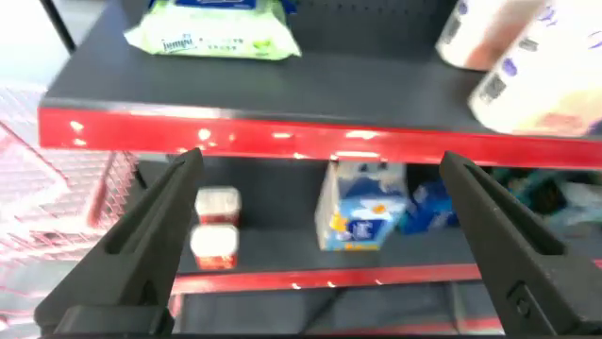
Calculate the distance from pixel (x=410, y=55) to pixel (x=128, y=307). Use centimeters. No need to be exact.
~50 centimeters

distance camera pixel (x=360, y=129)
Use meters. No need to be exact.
~0.35 meters

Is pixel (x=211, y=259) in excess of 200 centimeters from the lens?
No

